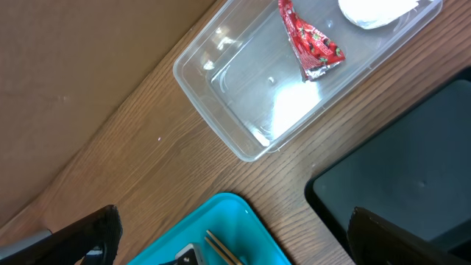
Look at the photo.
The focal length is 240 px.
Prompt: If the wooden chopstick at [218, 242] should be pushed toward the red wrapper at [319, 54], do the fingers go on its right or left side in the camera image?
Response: left

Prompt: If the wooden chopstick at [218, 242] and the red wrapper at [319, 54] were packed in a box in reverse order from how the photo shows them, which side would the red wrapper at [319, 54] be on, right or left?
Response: left

